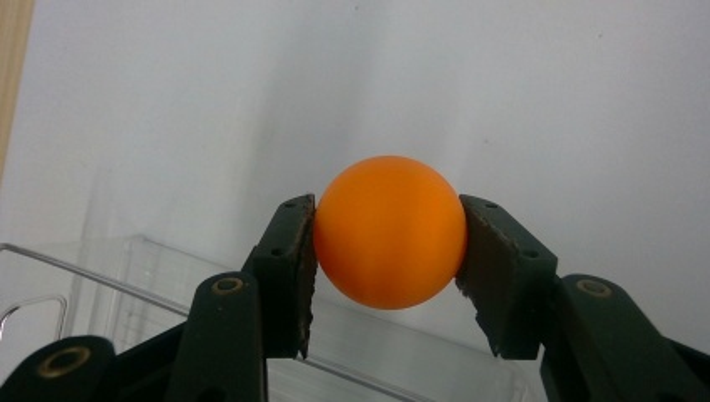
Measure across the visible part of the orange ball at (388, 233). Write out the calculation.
Physical span ≈ 3.2 cm
Edges: (336, 286), (442, 179)
Span in pixels = sqrt((442 - 336)^2 + (286 - 179)^2) = 151 px
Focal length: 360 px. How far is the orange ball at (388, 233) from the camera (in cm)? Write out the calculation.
Depth = focal length * physical span / span in pixels = 360 * 3.2 / 151 = 7.6 cm
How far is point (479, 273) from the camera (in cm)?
7.3
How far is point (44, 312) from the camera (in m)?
0.258
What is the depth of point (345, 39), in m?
0.204
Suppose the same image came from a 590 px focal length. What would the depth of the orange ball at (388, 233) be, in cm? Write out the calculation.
Depth = focal length * physical span / span in pixels = 590 * 3.2 / 151 = 12.5 cm
